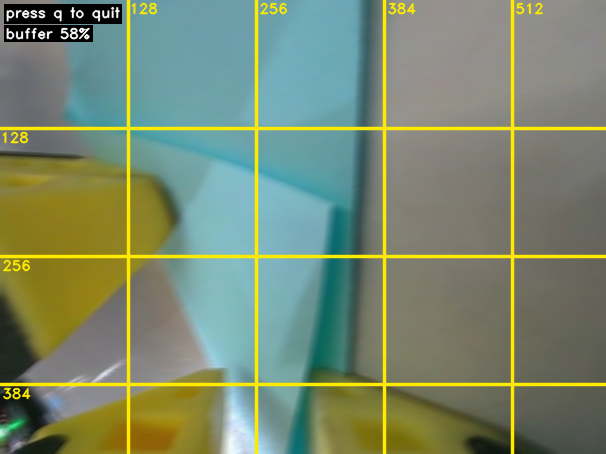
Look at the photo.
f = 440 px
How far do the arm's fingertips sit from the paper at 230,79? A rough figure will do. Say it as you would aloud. Sixty-five millimetres.
